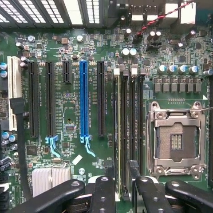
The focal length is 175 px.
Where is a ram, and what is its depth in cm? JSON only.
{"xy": [119, 133], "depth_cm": 21.6}
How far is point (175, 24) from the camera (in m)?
0.202
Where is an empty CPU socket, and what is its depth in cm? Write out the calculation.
Pixel: (175, 142)
Opposite edges: (175, 109), (176, 174)
Apparent size = √((176 − 175)² + (174 − 109)²) = 65 px
Actual size ≈ 8.4 cm
Depth = focal length × actual size / apparent size = 175 × 8.4 / 65 = 22.6 cm
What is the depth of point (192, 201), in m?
0.086
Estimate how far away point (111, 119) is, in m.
0.219
